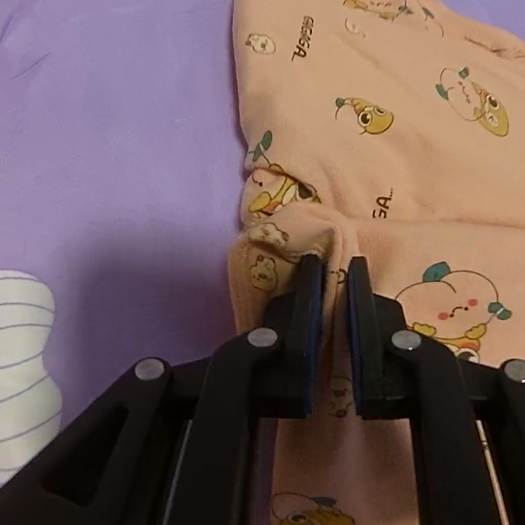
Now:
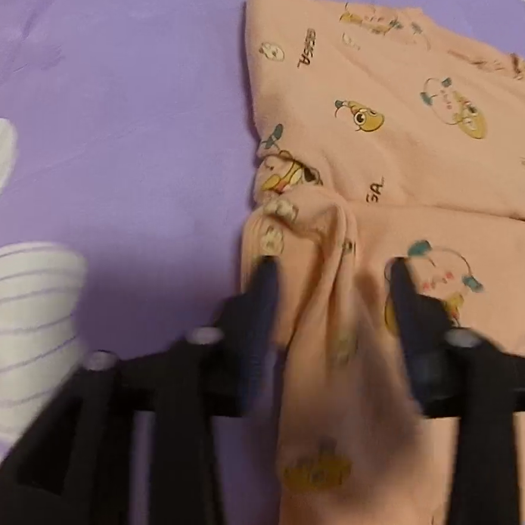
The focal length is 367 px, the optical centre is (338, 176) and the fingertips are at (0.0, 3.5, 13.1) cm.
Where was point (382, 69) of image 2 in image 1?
[391, 59]
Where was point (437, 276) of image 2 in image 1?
[457, 303]
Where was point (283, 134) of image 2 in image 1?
[273, 144]
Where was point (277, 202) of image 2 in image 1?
[264, 228]
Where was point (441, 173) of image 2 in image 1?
[459, 179]
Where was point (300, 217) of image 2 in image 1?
[291, 244]
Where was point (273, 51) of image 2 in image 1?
[262, 43]
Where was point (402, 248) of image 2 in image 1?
[415, 273]
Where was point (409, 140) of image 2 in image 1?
[422, 142]
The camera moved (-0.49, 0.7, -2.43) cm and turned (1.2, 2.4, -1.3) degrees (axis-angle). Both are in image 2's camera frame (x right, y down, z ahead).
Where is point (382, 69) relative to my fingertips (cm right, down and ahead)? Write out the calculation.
In image 1: (391, 59)
Lens distortion: small
Corrected for the turn = (391, 59) rotated by (-1.2, -2.4, 1.3) degrees = (378, 69)
Disparity in x = 378 - 382 = -4 px, too small to triangulate
Depth by eye ≈ 20.9 cm
Right of the camera ≈ 2.6 cm
Down from the camera ≈ -6.3 cm
From the fingertips = (right, down, depth) - fingertips = (2.6, -6.3, 20.9) - (0.0, 3.5, 13.1) = (2.6, -9.8, 7.8) cm
Between the fingers? no
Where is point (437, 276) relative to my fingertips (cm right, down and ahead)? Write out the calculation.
In image 1: (457, 303)
Lens distortion: too large to triangulate
Depth by eye ≈ 15.1 cm
Right of the camera ≈ 4.3 cm
Down from the camera ≈ 4.3 cm
From the fingertips = (right, down, depth) - fingertips = (4.3, 4.3, 15.1) - (0.0, 3.5, 13.1) = (4.3, 0.8, 2.0) cm
Between the fingers? no
